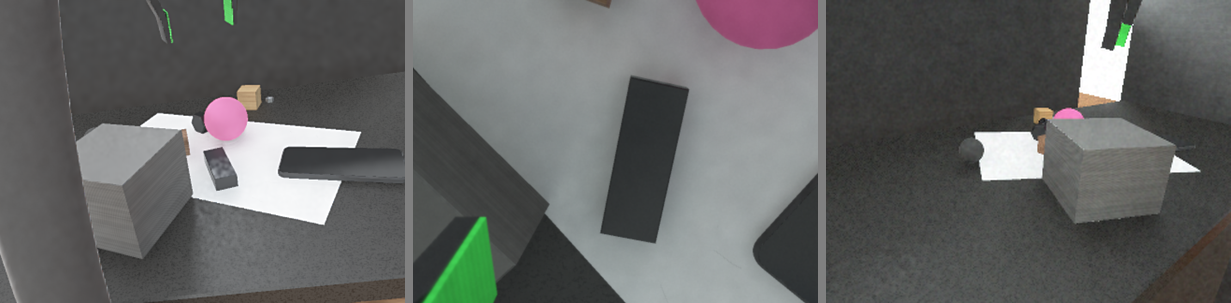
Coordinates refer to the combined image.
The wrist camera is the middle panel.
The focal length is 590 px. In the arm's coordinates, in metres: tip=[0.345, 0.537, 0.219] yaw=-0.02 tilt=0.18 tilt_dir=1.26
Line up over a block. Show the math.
Block: pixel (644, 159)
Going straight down, the gripper lands at: (650, 137)
Error right in the picture ≈ -0.004 m
Error up in the picture ≈ -0.010 m
Picture right, in the arm's axes = (cos(yaw), sin(yaw)) = (cos(-0.02), sin(-0.02)) = (1.000, -0.020)
Picture up, in the arm's axes = (-sin(yaw), cos(yaw)) = (0.020, 1.000)
Move = error right × picture right + error up × picture up = -0.004 × (1.000, -0.020) + (-0.010) × (0.020, 1.000) = (-0.004, -0.010) m
New position = tip + move = (0.345, 0.537) + (-0.004, -0.010) = (0.341, 0.527) m
Distance to move = √((-0.004)² + (-0.010)²) = 0.011 m
Lined up already (within 0.02 m)? 0.011 < 0.02, so yes
